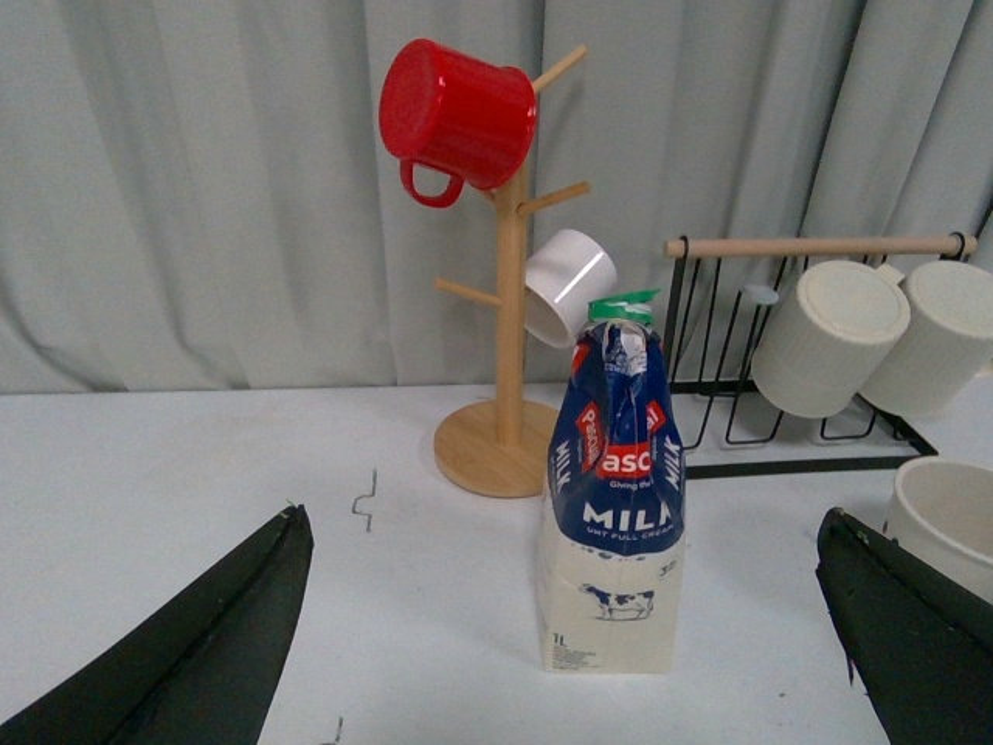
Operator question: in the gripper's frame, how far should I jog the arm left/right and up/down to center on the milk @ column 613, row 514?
right 1.7 inches, then down 4.6 inches

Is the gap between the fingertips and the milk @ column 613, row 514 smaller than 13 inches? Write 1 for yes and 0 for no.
1

